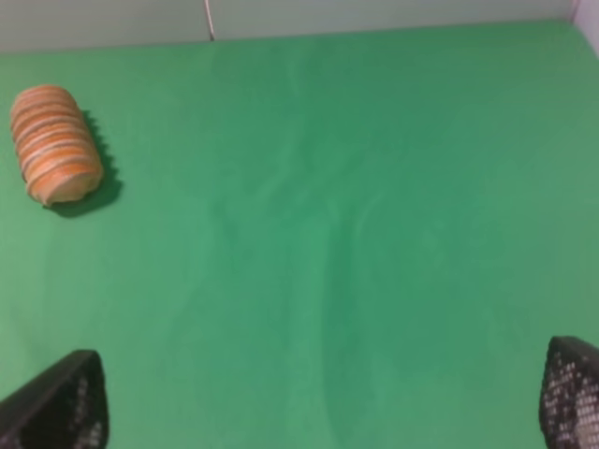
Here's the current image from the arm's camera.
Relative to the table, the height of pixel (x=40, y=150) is 1.6in.
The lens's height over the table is 13.8in.
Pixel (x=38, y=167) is 1.4in above the table.
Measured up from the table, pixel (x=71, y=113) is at 1.5in.
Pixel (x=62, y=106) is 1.6in above the table.
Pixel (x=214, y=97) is 0.0in above the table.
